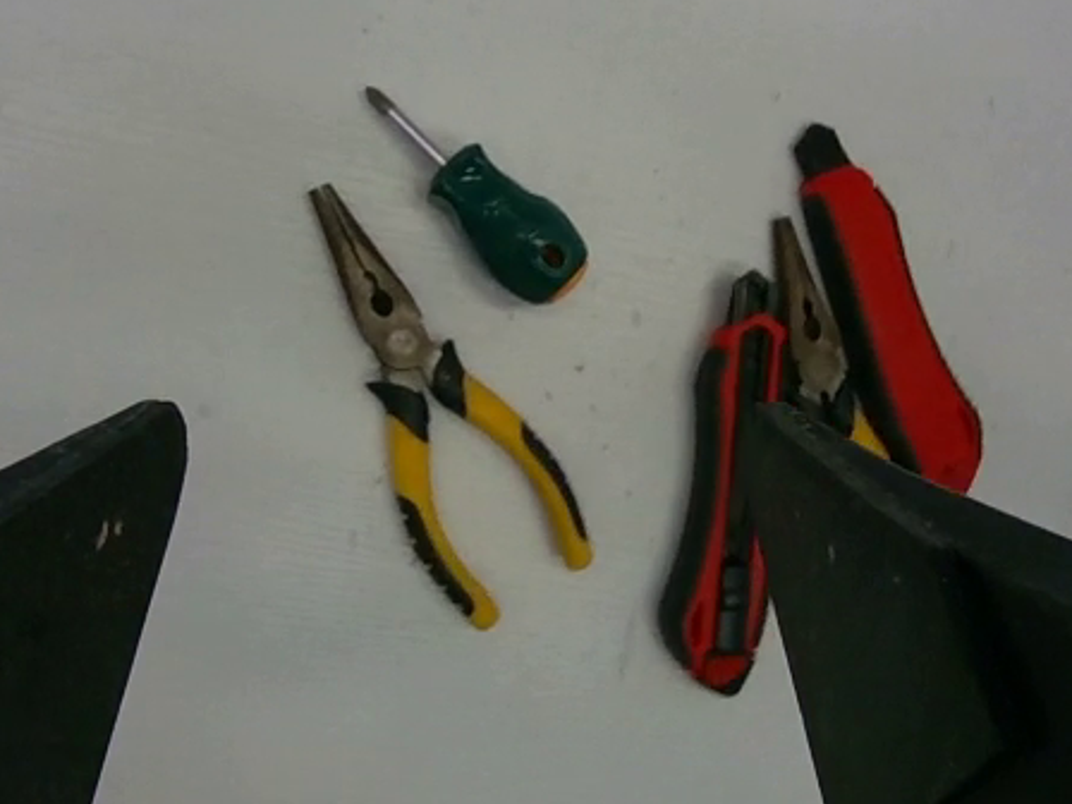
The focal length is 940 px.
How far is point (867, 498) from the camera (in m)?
0.100
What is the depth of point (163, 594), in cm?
31.2
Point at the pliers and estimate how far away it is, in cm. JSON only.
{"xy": [386, 317], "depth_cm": 32.0}
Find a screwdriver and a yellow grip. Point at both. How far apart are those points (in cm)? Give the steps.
Screwdriver: pixel (525, 240), depth ≈ 31.1 cm
Yellow grip: pixel (460, 391), depth ≈ 32.4 cm
Gap in the image plane ≈ 5.5 cm
Depth gap = 32.4 − 31.1 = 1.3 cm
Total distance = √(gap in the image plane² + depth gap²) = √(5.5² + 1.3²) = 5.7 cm
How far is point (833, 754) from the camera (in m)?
0.111
